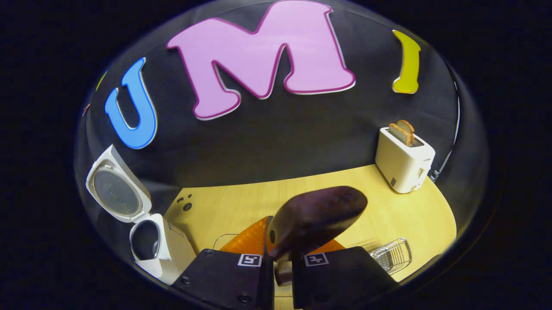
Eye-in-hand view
Please tell me the depth of the point at 252,74 as seen from the camera. No need to be exact. 225 millimetres
How far from the camera would you say the table seen at 241,206 is? No need to be exact. 451 millimetres
Where along the depth axis is the point at 258,233, counting from the camera? No need to be exact. 103 millimetres
Please tell me the depth of the point at 226,197 as seen from the camera. No need to be exact. 504 millimetres
